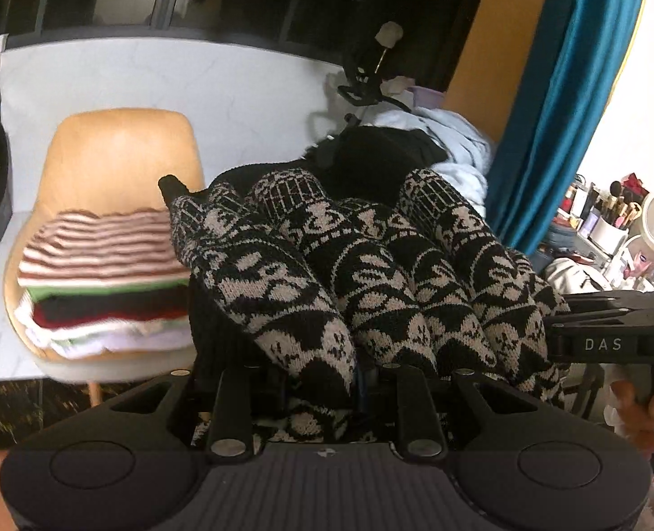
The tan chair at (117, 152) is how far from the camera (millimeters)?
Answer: In camera coordinates, the tan chair at (117, 152) has a depth of 723mm.
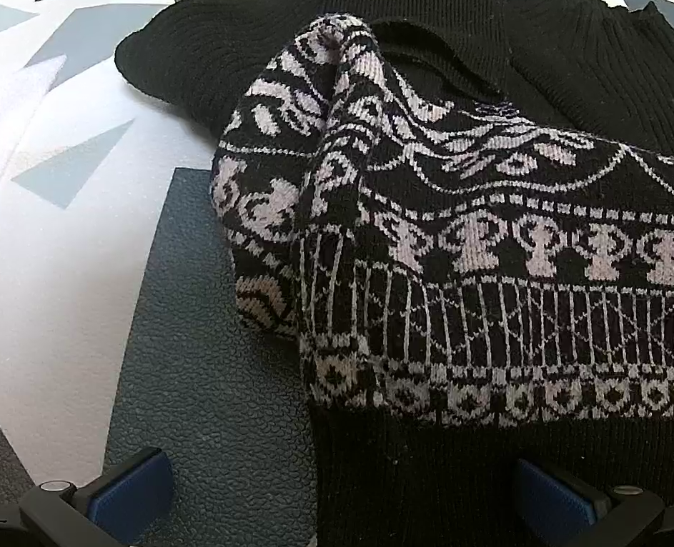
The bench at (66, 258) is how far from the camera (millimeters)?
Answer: In camera coordinates, the bench at (66, 258) has a depth of 186mm.
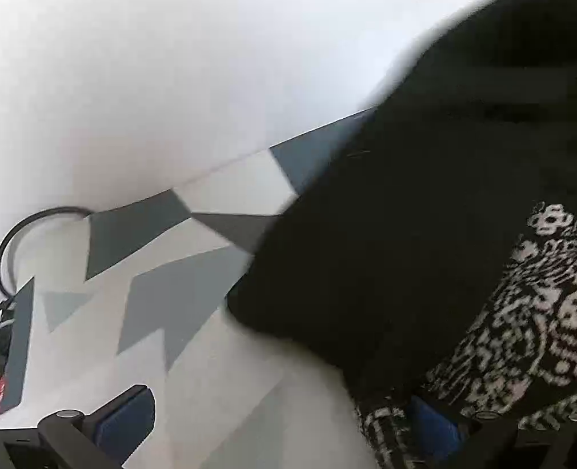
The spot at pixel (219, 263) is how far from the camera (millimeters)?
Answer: In camera coordinates, the spot at pixel (219, 263) has a depth of 286mm.
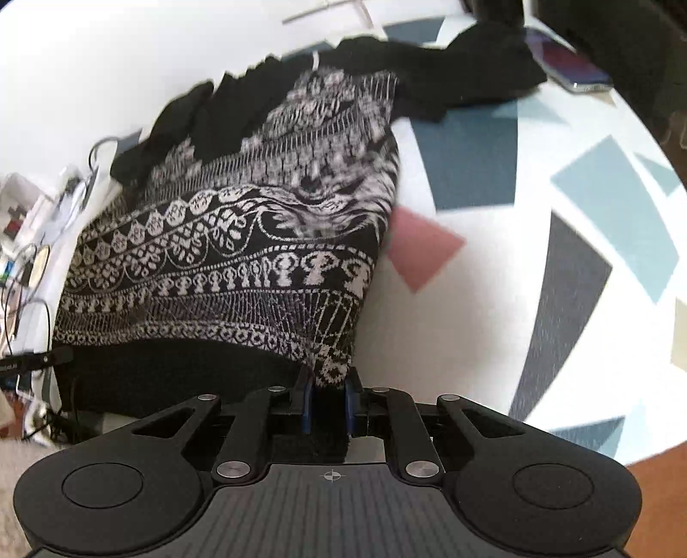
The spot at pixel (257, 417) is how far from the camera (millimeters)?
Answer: In camera coordinates, the spot at pixel (257, 417) has a depth of 77mm.
